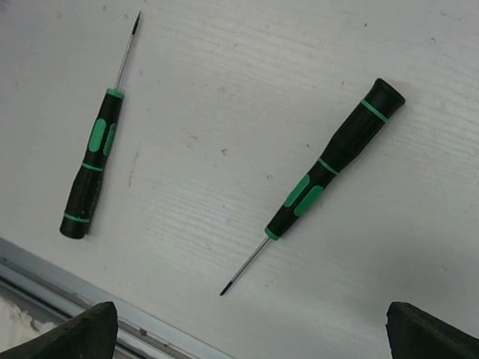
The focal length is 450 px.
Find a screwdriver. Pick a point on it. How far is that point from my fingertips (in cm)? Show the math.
Where the fingertips would meet: at (249, 316), depth ~ 14.9 cm
Screwdriver: at (87, 184), depth ~ 28.6 cm
Ahead = object depth - fingertip depth = 28.6 - 14.9 = 13.7 cm
Right of the fingertips ~ -10.5 cm
Down from the fingertips ~ -6.2 cm
Distance = sqrt(ahead**2 + right**2 + down**2) = sqrt(13.7**2 + (-10.5)**2 + (-6.2)**2) = 18.3 cm
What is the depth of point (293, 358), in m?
0.26
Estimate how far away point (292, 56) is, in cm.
24.2
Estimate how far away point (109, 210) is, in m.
0.29
